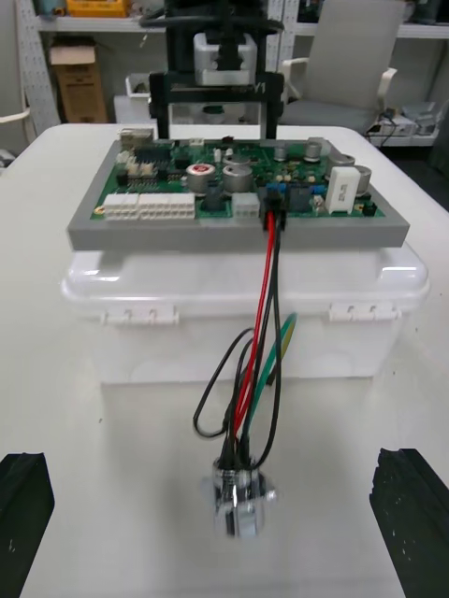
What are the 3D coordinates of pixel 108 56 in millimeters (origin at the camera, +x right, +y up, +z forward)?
(-770, 1656, 2487)

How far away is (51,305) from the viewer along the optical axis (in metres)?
0.373

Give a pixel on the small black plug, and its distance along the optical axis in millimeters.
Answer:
(275, 198), 210 millimeters

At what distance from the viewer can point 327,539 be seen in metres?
0.213

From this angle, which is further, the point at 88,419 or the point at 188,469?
the point at 88,419

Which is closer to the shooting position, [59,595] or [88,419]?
[59,595]

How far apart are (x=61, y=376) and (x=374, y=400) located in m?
0.255

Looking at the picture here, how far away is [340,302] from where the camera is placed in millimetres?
244

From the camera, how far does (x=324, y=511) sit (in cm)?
22.5

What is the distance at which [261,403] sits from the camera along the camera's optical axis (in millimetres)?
285

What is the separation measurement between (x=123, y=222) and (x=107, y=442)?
0.509 feet

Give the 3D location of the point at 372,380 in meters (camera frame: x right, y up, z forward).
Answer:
(0.127, -0.070, 0.306)

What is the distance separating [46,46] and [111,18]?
1.540 ft

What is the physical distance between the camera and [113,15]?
2182 mm

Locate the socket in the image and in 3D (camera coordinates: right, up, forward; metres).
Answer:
(238, 495), at (0.008, -0.100, 0.184)

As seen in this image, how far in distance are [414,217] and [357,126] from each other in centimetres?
170.1

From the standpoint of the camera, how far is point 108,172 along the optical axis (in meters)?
0.264

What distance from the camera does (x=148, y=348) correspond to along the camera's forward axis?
10.71 inches

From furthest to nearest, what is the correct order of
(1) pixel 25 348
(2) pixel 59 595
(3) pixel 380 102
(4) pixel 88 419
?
(3) pixel 380 102 → (1) pixel 25 348 → (4) pixel 88 419 → (2) pixel 59 595
